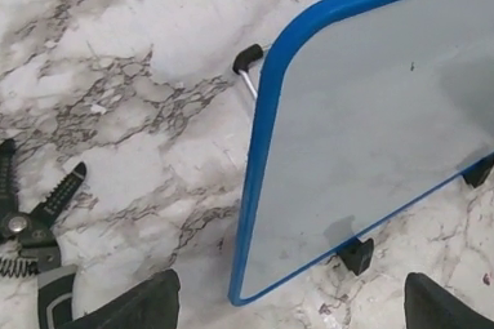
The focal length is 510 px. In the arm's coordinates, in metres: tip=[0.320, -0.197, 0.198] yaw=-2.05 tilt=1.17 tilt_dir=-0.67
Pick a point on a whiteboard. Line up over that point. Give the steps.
Whiteboard: at (413, 124)
Going straight down, the gripper lands at: (178, 319)
Gap right in the picture ~ 0.084 m
Gap up in the picture ~ 0.090 m
Picture right, in the arm's axes = (cos(yaw), sin(yaw)) = (cos(-2.05), sin(-2.05)) = (-0.461, -0.887)
Picture up, in the arm's axes = (-sin(yaw), cos(yaw)) = (0.887, -0.461)
Move = gap right * picture right + gap up * picture up = 0.084 * (-0.461, -0.887) + 0.090 * (0.887, -0.461) = (0.041, -0.116) m
Goal = tip + move = (0.320, -0.197) + (0.041, -0.116) = (0.361, -0.313) m
Distance to move = sqrt(0.041**2 + (-0.116)**2) = 0.123 m
Lined up before the move (within 0.02 m)? 0.123 >= 0.02, so no
